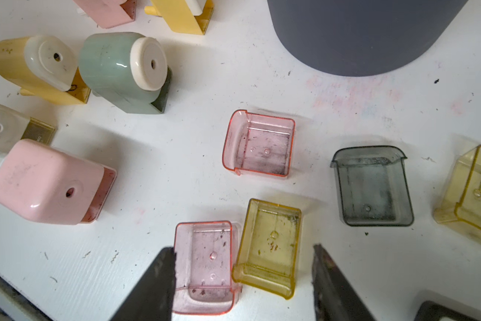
### Ignore everything else; how wide is the small translucent yellow plastic tray at (x=268, y=243)? Roughly is fine.
5 cm

### What's the camera's distance to the translucent pink tray at (x=204, y=263)? Roughly is fine.
23 cm

